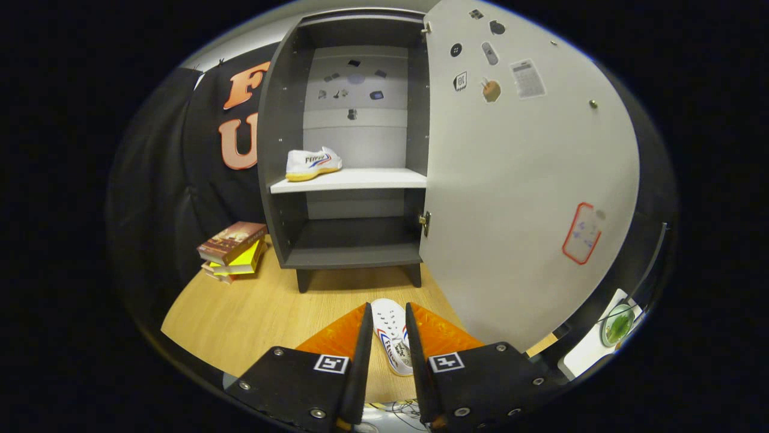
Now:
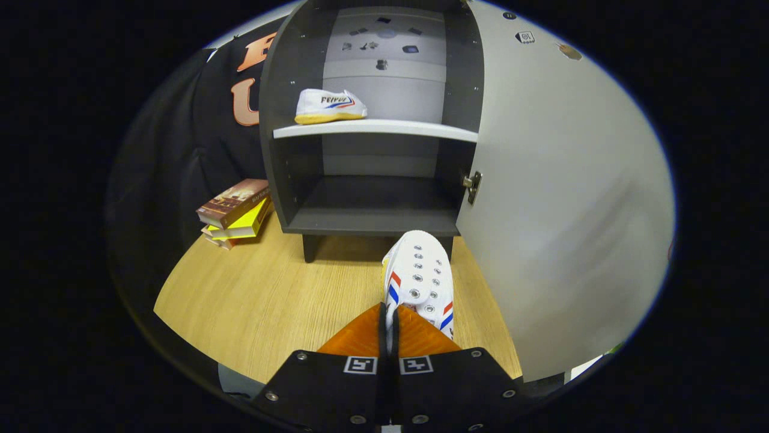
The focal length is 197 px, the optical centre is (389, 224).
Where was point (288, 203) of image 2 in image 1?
[283, 245]
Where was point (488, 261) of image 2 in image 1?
[444, 278]
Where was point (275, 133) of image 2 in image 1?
[272, 189]
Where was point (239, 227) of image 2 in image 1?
[239, 264]
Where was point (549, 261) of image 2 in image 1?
[480, 270]
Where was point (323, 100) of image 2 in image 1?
[307, 160]
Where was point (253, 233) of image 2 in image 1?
[252, 270]
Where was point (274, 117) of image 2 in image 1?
[269, 173]
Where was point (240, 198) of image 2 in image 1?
[237, 240]
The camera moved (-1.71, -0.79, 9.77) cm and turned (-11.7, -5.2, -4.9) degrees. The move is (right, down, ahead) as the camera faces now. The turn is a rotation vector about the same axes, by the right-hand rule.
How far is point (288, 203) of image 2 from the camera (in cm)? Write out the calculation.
Match in image 1: (283, 245)
Lens distortion: too large to triangulate
Depth ≈ 34.8 cm
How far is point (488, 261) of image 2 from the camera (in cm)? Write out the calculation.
Match in image 1: (444, 278)
Lens distortion: too large to triangulate
Depth ≈ 26.4 cm
